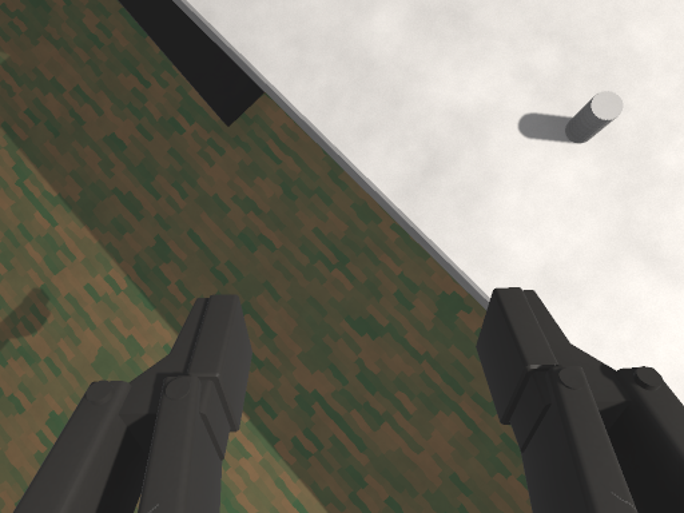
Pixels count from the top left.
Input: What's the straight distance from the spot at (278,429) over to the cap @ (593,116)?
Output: 99.6 centimetres
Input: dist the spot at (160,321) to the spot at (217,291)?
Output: 16.5 centimetres
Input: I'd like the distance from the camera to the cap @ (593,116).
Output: 21.5 centimetres
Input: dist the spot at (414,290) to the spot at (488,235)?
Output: 81.0 centimetres
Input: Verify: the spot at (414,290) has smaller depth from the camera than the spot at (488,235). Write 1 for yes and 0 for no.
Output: 0
